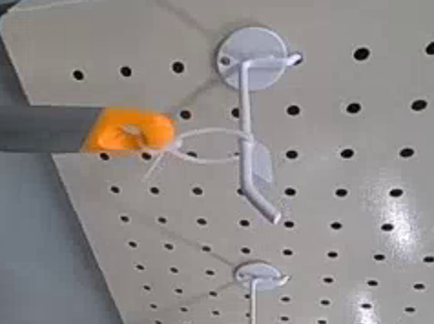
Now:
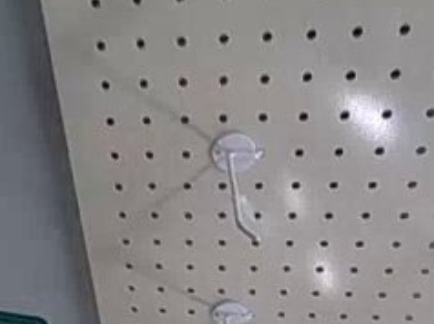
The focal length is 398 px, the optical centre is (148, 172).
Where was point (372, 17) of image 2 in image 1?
[415, 182]
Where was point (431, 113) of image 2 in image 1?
out of view
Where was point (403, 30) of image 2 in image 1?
out of view
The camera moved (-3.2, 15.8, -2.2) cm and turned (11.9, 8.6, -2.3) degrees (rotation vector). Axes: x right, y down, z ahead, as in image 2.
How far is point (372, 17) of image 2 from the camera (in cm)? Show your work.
In image 1: (415, 182)
Lens distortion: small
Without the rotation = (415, 182) rotated by (-11.9, -8.6, 2.3) degrees = (340, 271)
Shift in y = 271 − 17 = 254 px
Pixels from centre = 271 − 172 = 99 px
Depth = (focal length × move down − pixels from centre × move ahead) ÷ shift = (398 × 15.8 − 99 × (-2.2)) ÷ 254 = (6288.4 − (-217.8)) ÷ 254 = 6506.2 ÷ 254 = 25.6 cm
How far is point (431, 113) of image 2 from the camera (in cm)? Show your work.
In image 1: out of view, so can't triangulate
Depth by eye ≈ 27.7 cm
